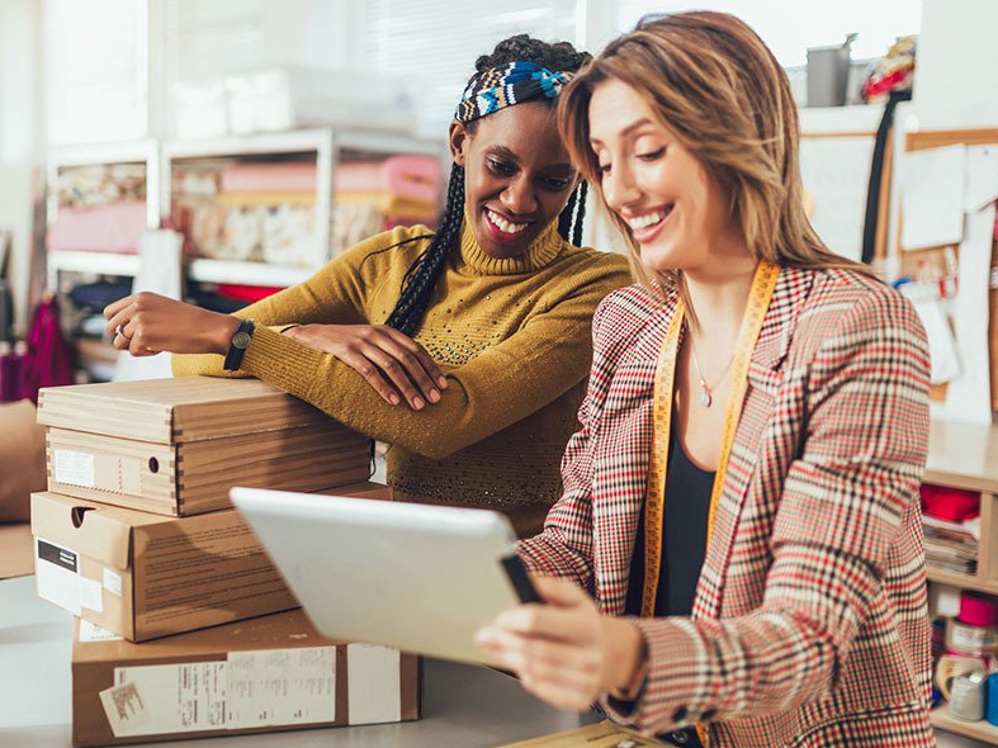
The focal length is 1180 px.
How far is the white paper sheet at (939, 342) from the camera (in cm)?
263.5
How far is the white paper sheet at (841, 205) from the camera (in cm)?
281.2
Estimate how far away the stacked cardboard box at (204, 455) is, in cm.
125.0
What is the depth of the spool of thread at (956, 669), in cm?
231.6
